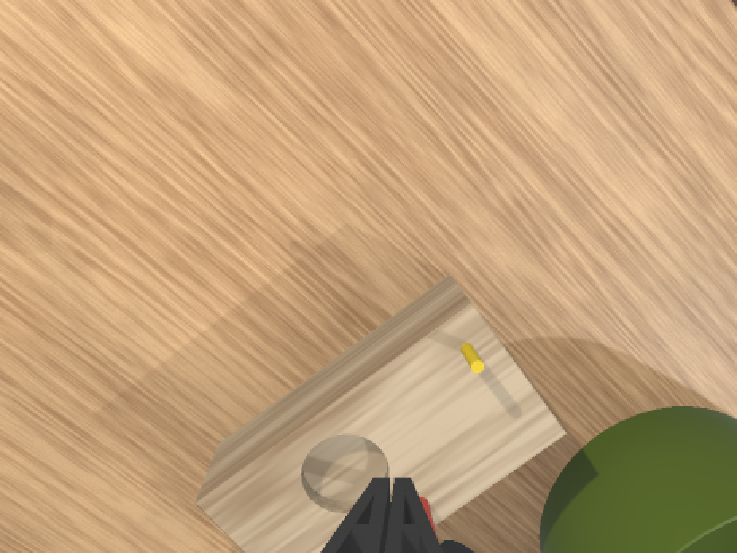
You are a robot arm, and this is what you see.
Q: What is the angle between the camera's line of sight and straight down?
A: 13 deg
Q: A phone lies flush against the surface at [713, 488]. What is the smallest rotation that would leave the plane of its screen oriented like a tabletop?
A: 89 deg
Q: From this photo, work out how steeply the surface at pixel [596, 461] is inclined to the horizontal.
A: 86 deg
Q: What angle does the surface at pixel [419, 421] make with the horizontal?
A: 0 deg
